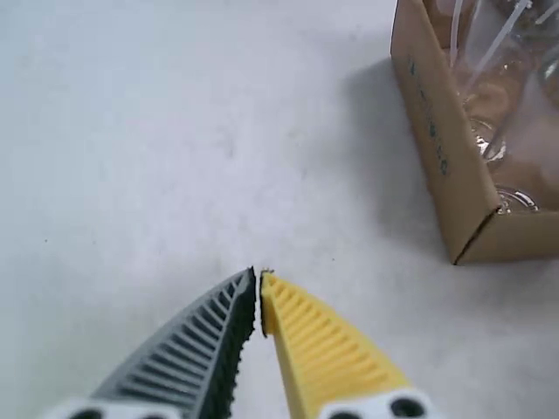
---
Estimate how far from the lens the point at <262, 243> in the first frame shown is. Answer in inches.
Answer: Approximately 7.9 inches
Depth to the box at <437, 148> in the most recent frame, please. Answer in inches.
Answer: Approximately 7.6 inches
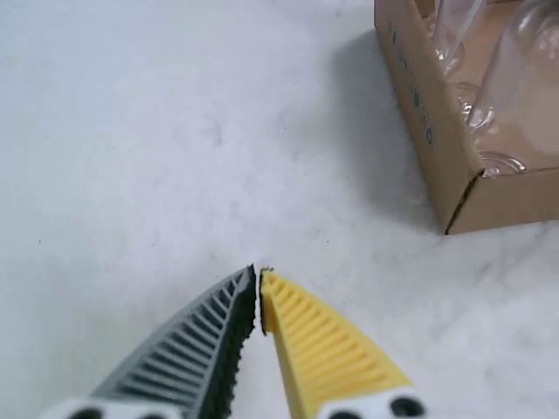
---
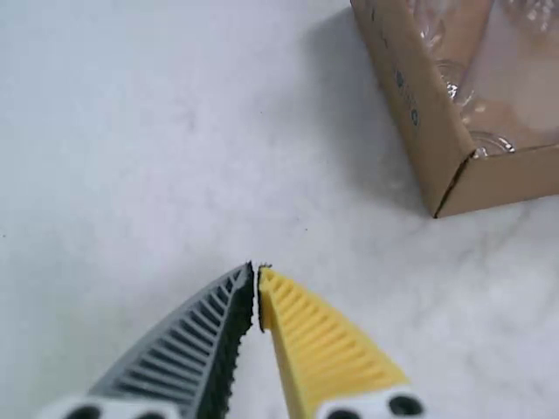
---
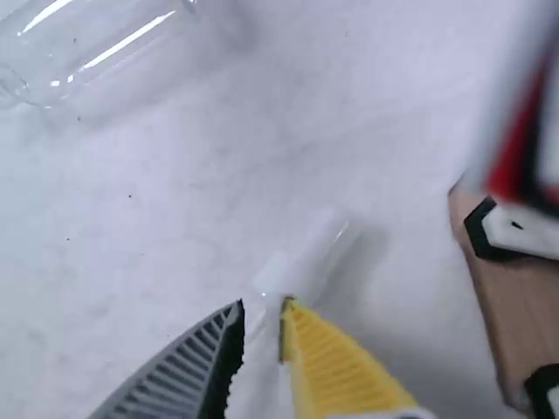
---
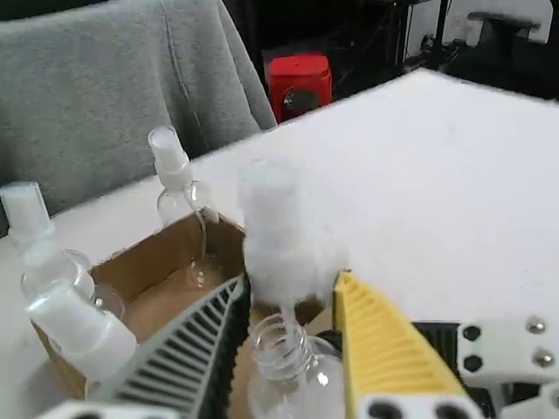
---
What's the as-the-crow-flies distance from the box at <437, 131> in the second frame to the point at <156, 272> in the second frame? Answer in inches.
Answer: Approximately 6.2 inches
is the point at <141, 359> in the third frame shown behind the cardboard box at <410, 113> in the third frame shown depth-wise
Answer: Nope
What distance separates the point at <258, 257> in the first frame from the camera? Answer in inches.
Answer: Approximately 7.7 inches
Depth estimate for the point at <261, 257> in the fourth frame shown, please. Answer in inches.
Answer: Approximately 6.1 inches
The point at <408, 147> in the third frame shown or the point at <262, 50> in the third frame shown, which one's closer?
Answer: The point at <408, 147> in the third frame shown
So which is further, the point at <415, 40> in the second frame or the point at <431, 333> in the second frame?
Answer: The point at <415, 40> in the second frame
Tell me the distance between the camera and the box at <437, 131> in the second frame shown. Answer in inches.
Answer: Approximately 7.2 inches
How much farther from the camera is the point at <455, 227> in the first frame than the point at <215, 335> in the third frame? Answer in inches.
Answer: 3.1 inches
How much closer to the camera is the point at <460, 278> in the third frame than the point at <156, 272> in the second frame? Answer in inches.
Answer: 1.5 inches
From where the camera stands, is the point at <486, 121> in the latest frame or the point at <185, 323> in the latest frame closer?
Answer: The point at <185, 323> in the latest frame
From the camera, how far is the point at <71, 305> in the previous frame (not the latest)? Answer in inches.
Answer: Approximately 7.6 inches
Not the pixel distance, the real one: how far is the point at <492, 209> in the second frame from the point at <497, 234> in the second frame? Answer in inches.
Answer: Approximately 0.8 inches
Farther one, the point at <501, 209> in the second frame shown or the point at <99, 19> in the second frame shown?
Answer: The point at <99, 19> in the second frame shown
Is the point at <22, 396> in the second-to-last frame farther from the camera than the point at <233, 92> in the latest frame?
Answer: Nope
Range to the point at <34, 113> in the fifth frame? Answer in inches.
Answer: Approximately 17.7 inches
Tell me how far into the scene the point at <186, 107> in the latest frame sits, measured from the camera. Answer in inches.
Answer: Approximately 22.3 inches
